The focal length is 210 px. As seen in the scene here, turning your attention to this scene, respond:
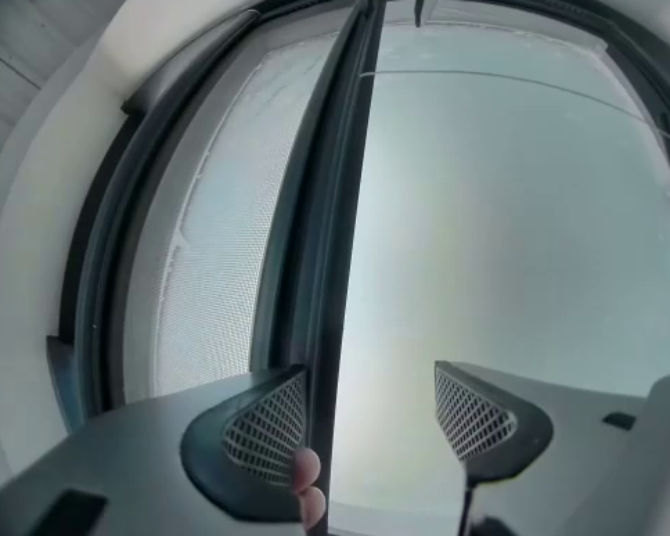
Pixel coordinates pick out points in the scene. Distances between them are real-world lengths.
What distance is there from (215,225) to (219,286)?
81 mm

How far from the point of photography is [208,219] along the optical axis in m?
0.258

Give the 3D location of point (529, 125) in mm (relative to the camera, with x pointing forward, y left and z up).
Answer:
(144, -208, 163)

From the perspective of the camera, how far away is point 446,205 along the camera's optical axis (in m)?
0.160

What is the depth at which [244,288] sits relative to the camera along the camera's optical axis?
0.209 m

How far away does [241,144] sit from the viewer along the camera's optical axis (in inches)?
10.91

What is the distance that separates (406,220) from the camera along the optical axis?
6.68 inches

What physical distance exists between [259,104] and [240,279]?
11.56 inches

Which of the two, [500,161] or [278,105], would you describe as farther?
[278,105]

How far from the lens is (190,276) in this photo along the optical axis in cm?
24.6

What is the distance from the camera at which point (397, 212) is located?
174 millimetres

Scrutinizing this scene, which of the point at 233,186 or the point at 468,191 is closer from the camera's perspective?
the point at 468,191

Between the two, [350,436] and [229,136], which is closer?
[350,436]

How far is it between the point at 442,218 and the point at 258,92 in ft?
1.290

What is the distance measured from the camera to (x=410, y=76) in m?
0.208

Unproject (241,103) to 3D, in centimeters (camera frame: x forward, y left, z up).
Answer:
(31.8, 18.1, 29.6)

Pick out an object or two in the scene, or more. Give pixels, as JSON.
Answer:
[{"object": "bar", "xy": [341, 193]}]

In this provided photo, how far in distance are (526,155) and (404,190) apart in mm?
136
